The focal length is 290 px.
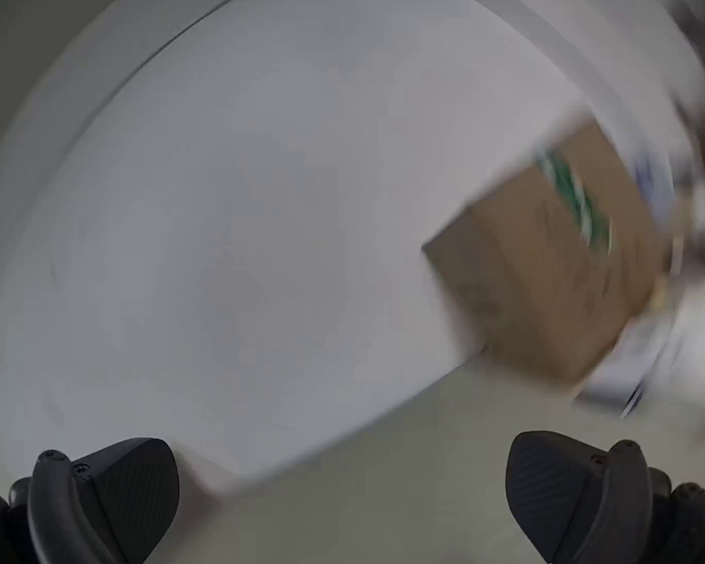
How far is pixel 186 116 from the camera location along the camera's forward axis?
1.36m

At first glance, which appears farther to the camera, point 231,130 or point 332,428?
point 231,130

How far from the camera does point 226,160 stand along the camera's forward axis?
4.294ft

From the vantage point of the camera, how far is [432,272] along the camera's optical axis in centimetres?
119.6

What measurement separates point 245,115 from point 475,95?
118.7 cm

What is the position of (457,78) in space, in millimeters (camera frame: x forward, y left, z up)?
(1247, -558, 1065)

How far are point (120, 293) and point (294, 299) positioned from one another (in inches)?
41.45

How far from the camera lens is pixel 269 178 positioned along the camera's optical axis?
128.1cm

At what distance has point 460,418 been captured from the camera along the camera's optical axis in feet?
2.68

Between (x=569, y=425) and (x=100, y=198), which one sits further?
(x=100, y=198)

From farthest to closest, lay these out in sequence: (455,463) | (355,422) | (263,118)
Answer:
(263,118) > (355,422) > (455,463)

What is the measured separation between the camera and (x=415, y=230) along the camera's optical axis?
3.980 feet

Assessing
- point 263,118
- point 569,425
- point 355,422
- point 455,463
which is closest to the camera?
point 569,425

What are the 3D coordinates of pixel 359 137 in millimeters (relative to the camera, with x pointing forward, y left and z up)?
(1261, -39, 668)

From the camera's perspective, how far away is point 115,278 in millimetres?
1316

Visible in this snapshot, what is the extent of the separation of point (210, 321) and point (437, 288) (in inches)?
40.22

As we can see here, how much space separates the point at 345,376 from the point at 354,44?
1.73 metres

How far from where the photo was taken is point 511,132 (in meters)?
1.21

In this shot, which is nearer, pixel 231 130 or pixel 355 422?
pixel 355 422

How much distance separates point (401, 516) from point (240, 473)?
1.04 m

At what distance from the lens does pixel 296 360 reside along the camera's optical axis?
1.21 m

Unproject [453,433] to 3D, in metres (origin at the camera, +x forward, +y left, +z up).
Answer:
(0.762, -0.303, -0.441)

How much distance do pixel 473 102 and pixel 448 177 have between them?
479 mm
